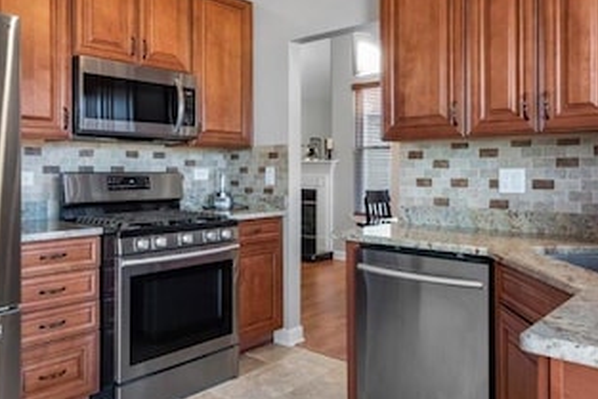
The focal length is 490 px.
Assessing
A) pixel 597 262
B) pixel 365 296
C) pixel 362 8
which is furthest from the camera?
pixel 362 8

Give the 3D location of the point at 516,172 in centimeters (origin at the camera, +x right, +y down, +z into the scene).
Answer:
(104, -13, 235)

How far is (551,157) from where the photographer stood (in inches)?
88.6

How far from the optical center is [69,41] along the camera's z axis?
264cm

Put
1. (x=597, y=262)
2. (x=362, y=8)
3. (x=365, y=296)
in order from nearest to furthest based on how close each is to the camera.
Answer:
(x=597, y=262) < (x=365, y=296) < (x=362, y=8)

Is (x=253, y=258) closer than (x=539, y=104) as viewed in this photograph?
No

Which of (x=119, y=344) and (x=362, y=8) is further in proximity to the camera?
(x=362, y=8)

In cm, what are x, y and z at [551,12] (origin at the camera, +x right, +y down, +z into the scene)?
(100, -75, 192)

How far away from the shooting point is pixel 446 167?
2582 millimetres

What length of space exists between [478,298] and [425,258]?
256 mm

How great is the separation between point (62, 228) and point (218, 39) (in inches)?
67.4

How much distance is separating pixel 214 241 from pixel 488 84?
1694 millimetres

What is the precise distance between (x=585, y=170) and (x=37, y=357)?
2.64 meters

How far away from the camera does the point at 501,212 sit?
2393mm

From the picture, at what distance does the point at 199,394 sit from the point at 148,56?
79.8 inches

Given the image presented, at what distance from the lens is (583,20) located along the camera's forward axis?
1.86 meters

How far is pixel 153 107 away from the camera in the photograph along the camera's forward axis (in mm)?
2984

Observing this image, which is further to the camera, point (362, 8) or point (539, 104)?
point (362, 8)

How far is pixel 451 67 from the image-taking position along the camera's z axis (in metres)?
2.19

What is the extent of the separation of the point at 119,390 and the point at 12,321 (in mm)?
731

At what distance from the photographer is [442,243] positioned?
200 centimetres

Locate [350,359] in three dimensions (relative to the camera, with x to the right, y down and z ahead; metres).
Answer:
(0.24, 0.76, 2.39)

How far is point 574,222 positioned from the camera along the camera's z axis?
2.19 m
